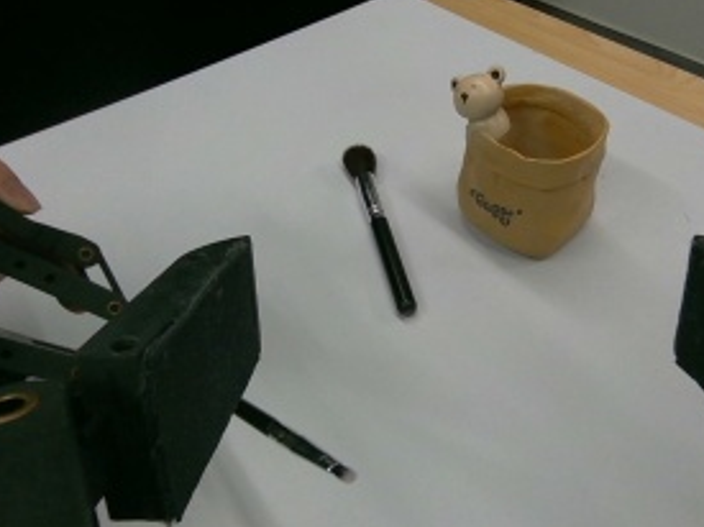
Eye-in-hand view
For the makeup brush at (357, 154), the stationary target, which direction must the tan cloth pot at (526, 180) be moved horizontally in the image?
left
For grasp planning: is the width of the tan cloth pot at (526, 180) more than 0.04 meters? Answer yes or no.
yes
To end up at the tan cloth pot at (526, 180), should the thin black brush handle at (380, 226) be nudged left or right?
right
